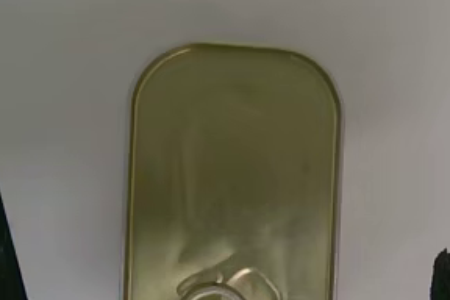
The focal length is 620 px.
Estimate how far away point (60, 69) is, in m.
0.204
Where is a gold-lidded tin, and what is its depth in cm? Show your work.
Position in the image: (236, 166)
Edge pixels: (126, 233), (337, 242)
Span in pixels = √((337 - 126)² + (242 - 233)²) = 211 px
Physical span ≈ 5.5 cm
Depth = focal length · physical span / span in pixels = 620 · 5.5 / 211 = 16.2 cm
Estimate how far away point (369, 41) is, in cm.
21.2
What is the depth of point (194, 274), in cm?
16.2
